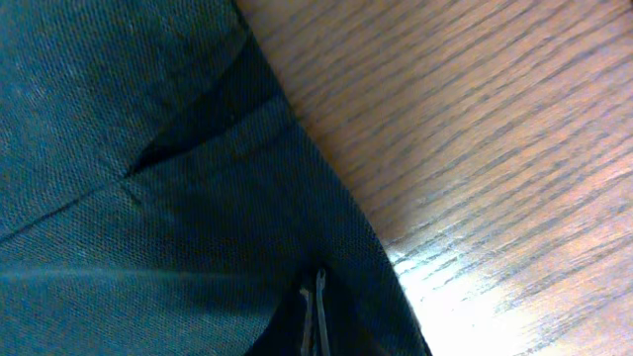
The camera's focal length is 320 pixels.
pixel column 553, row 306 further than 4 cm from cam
Yes
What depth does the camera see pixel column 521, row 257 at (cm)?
About 9.7 cm
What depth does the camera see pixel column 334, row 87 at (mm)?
About 89 mm
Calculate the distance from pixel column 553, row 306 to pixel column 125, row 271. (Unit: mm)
About 136 mm
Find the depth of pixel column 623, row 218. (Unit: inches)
About 3.7 in
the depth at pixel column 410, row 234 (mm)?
About 97 mm
